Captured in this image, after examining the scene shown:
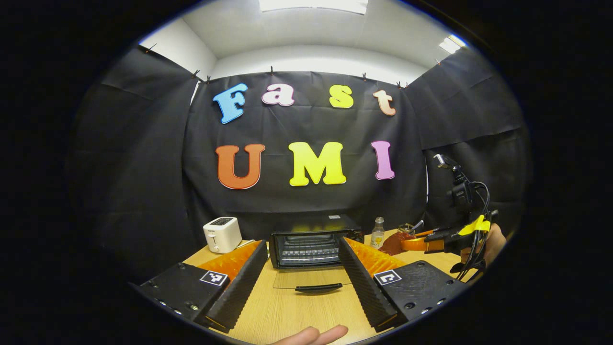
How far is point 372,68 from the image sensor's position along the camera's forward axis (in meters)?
1.029

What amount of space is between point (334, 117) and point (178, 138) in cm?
99.2

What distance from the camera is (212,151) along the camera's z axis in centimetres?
80.3

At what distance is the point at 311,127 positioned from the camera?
902 mm

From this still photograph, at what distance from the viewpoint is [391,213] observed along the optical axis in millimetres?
878

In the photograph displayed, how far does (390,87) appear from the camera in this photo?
98.2 centimetres

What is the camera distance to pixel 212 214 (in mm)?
774

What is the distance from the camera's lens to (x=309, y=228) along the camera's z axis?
0.500m

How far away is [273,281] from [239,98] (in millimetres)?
1154

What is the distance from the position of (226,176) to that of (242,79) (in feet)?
2.670

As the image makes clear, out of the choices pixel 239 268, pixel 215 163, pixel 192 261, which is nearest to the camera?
pixel 239 268

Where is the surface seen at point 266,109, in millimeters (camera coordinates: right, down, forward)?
(-239, -476, 874)

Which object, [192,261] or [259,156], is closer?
[192,261]

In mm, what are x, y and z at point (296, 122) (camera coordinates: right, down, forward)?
(-51, -362, 893)

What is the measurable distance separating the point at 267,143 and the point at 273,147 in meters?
0.045

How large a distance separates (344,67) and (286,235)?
143.5 cm

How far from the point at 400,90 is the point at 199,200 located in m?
1.816

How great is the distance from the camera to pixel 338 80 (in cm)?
94.7

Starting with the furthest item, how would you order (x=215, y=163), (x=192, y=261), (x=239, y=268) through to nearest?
(x=215, y=163) → (x=192, y=261) → (x=239, y=268)

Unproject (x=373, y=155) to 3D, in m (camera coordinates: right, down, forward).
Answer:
(0.436, -0.138, 0.893)

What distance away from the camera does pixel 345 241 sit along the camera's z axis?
0.128 m

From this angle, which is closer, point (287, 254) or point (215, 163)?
point (287, 254)
